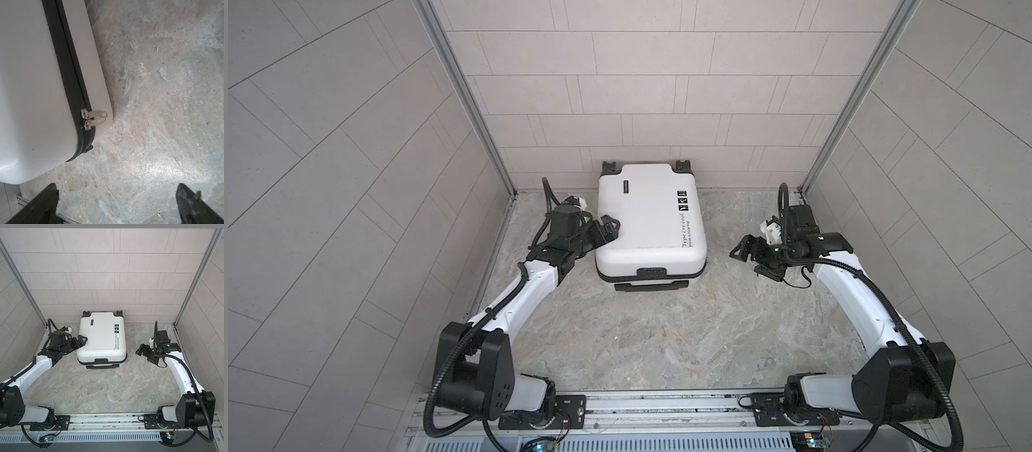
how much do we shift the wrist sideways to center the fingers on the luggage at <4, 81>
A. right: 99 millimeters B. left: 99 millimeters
B. left: 99 millimeters
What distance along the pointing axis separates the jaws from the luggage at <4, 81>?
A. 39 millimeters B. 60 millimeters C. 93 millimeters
B. 60 millimeters
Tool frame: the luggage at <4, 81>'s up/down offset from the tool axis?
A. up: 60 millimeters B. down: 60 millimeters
A. up: 60 millimeters
